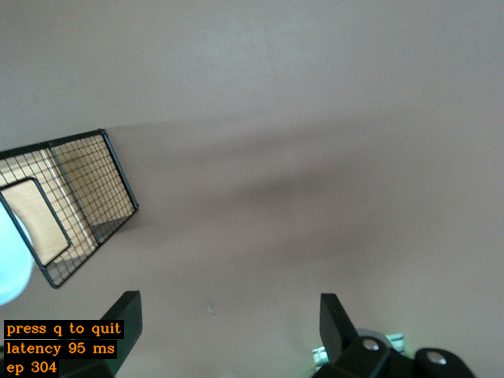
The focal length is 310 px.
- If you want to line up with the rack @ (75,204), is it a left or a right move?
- left
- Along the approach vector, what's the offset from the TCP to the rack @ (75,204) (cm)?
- 25.2 cm
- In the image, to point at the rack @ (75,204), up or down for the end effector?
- up
